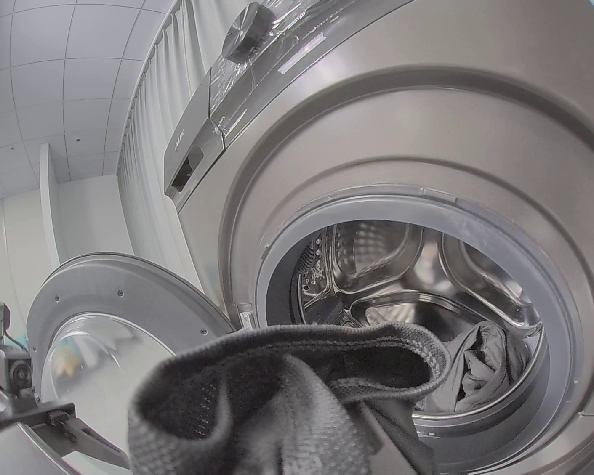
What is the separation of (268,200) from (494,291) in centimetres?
40.2

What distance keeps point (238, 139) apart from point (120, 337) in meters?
0.30

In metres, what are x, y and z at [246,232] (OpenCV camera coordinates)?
(-0.056, -0.006, 0.241)

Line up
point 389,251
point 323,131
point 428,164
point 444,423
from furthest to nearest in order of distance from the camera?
point 389,251 → point 444,423 → point 323,131 → point 428,164

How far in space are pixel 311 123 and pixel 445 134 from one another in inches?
3.58

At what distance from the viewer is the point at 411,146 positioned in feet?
0.37

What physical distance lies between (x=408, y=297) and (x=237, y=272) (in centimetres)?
34.4

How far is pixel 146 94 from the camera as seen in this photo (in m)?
1.74

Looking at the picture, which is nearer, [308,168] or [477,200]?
[477,200]

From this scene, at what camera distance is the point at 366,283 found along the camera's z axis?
0.47 m

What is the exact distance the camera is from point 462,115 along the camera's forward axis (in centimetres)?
8.8

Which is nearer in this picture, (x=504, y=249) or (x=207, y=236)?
(x=504, y=249)

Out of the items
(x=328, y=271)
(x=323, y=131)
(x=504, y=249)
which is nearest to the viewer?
(x=504, y=249)

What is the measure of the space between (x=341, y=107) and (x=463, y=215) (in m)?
0.10

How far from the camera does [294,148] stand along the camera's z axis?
0.551 feet

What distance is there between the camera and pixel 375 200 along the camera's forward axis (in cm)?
13.1

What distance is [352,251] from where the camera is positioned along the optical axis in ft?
1.60

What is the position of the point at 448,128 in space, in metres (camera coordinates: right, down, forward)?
(0.079, -0.061, 0.096)

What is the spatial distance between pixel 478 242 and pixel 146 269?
35.3 cm

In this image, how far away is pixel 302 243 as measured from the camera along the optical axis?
0.20 m

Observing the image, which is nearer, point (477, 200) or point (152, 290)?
point (477, 200)

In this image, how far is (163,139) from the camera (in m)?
1.50

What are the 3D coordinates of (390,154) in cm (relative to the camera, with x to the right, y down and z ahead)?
(5.6, -5.2, 12.3)
